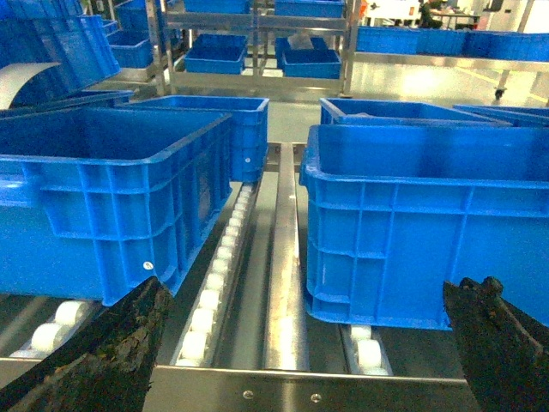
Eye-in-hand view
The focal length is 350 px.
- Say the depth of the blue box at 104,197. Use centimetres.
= 31
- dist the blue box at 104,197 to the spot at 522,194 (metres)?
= 0.36
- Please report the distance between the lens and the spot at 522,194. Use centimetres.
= 29
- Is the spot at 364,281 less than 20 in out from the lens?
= yes
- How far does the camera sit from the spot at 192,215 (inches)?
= 18
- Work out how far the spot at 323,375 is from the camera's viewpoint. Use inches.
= 11
